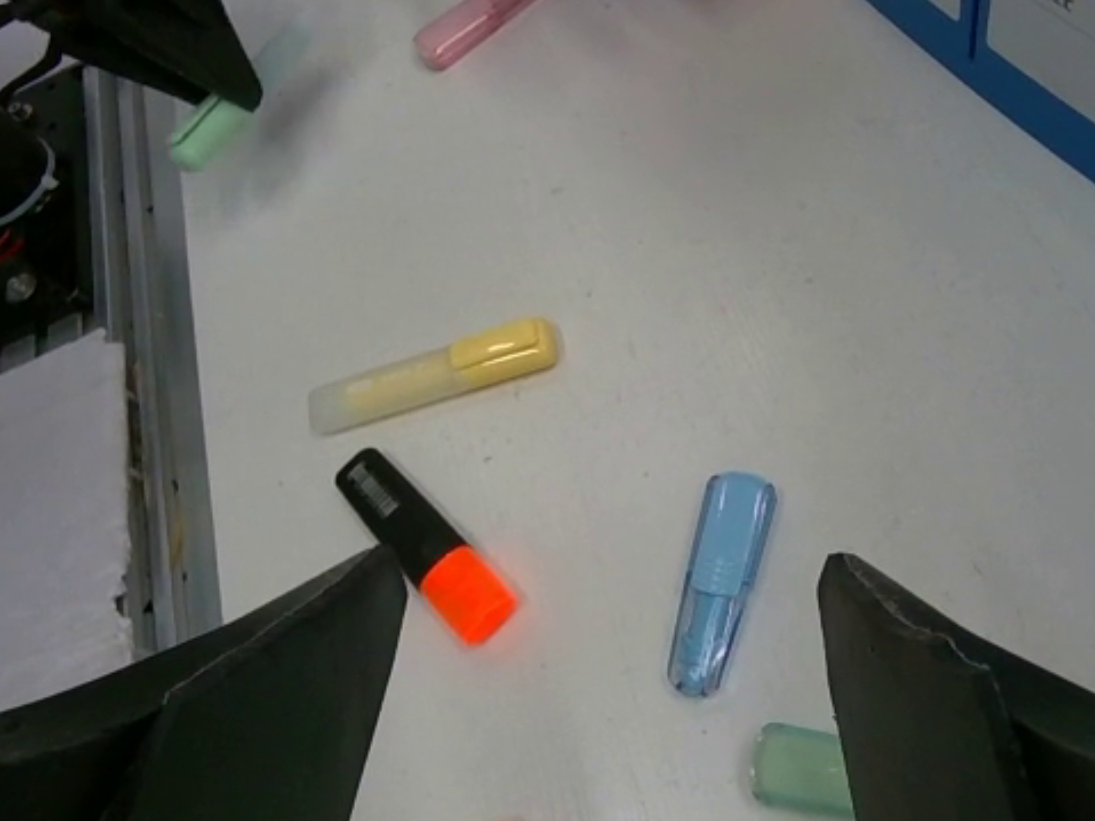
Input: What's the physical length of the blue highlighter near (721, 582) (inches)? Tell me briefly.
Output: The estimated length of the blue highlighter near (721, 582) is 3.3 inches.
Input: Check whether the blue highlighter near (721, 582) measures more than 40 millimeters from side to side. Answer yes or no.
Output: no
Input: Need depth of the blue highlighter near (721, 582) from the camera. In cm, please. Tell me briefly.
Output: Seen from the camera, the blue highlighter near (721, 582) lies at a depth of 32.9 centimeters.
